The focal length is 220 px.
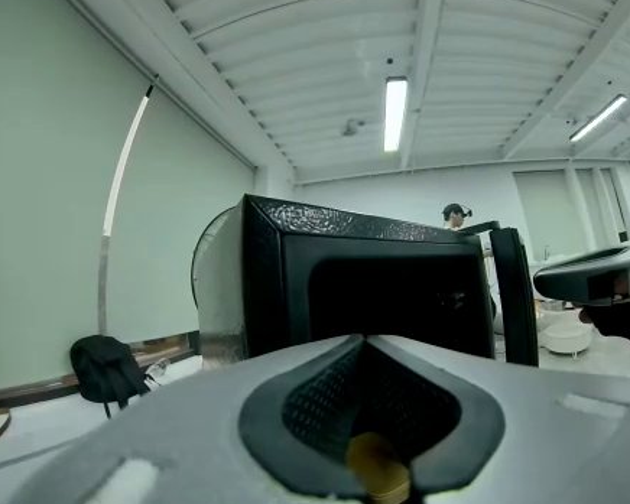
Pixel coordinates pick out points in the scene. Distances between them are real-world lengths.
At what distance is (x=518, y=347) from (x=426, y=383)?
33.9cm

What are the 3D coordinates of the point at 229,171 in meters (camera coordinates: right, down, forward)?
(-1.018, -0.912, 2.415)

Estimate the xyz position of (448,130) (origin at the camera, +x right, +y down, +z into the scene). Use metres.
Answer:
(1.867, -1.747, 2.456)

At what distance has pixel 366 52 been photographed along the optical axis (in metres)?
1.459

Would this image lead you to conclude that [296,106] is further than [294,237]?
Yes

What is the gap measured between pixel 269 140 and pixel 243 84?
0.962 meters

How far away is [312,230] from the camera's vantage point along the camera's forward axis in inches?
4.77

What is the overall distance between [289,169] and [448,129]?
256.1cm

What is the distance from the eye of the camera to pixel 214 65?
5.181 ft

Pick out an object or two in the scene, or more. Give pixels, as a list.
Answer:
- fridge (372, 285)

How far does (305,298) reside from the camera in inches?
4.89

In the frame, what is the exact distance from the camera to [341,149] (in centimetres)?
306.0

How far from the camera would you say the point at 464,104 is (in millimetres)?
1921

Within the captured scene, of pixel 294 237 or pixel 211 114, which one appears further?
pixel 211 114

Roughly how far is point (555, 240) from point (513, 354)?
453.9 cm

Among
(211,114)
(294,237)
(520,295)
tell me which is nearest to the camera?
(294,237)

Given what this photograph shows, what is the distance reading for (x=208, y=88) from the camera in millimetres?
1639

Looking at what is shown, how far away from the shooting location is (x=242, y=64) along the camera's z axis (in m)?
1.598
